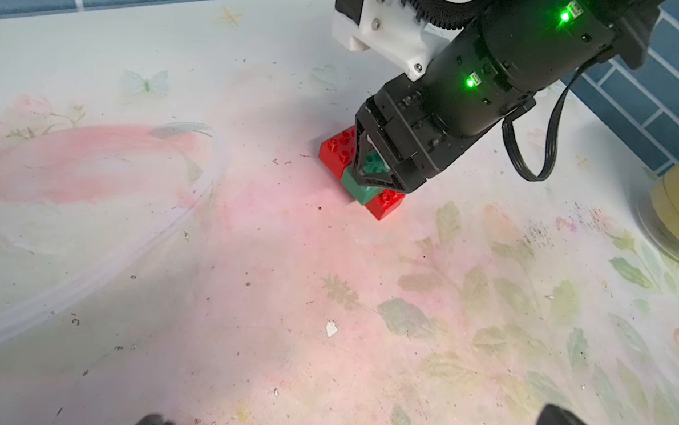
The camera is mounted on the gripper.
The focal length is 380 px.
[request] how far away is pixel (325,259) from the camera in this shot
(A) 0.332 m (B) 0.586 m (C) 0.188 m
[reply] A
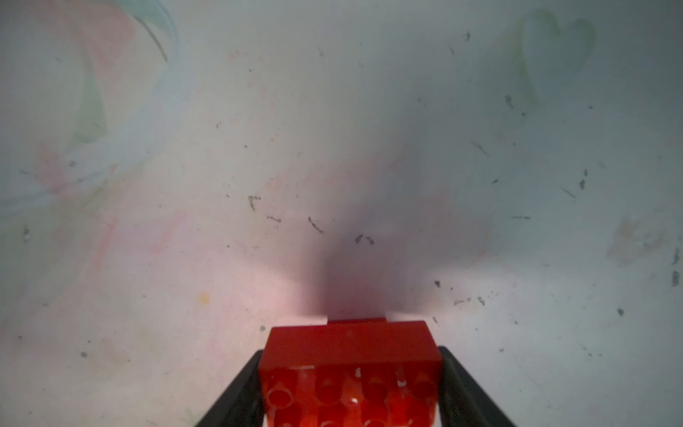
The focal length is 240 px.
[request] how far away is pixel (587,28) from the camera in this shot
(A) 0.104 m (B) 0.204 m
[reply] A
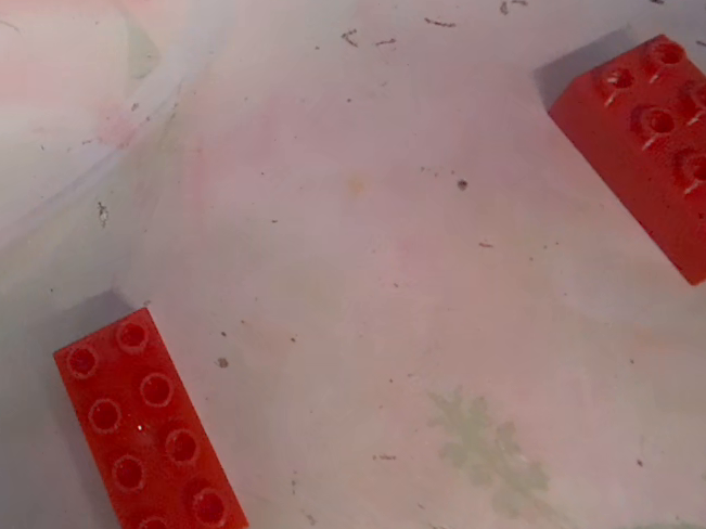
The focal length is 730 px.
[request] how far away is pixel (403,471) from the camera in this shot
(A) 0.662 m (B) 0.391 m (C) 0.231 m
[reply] C
